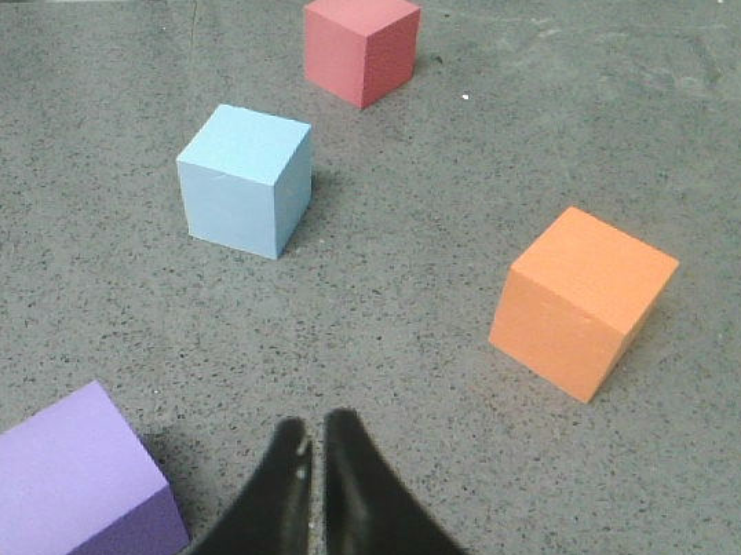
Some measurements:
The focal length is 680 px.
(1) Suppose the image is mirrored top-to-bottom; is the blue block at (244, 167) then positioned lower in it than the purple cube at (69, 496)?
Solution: yes
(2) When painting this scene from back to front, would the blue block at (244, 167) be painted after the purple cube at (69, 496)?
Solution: no
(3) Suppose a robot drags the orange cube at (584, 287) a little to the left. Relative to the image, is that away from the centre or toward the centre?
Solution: toward the centre
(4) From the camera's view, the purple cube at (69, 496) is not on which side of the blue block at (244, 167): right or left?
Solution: right
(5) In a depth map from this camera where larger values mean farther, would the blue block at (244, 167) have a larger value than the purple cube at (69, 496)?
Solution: yes
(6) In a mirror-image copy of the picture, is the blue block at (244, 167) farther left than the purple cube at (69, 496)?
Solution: yes
